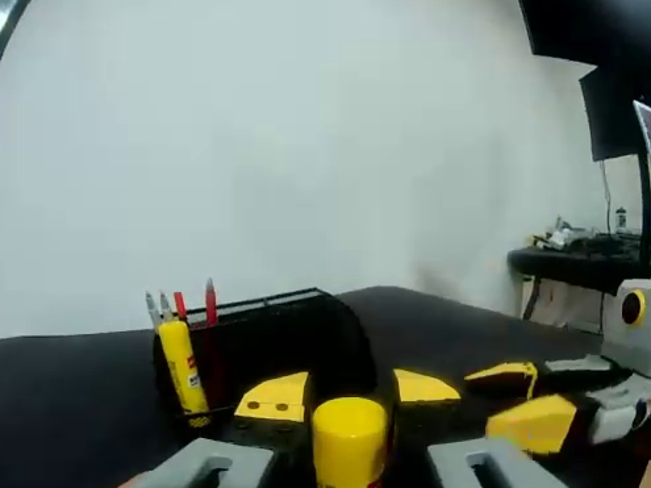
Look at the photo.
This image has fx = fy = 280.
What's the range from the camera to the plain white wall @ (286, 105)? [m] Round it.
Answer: 0.61 metres
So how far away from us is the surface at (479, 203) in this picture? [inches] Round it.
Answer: 35 inches
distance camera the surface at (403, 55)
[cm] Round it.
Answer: 72 centimetres
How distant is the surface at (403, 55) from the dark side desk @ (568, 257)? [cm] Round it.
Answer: 95 centimetres
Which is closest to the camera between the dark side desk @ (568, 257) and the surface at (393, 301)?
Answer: the surface at (393, 301)
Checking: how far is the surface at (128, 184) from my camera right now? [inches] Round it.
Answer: 19 inches
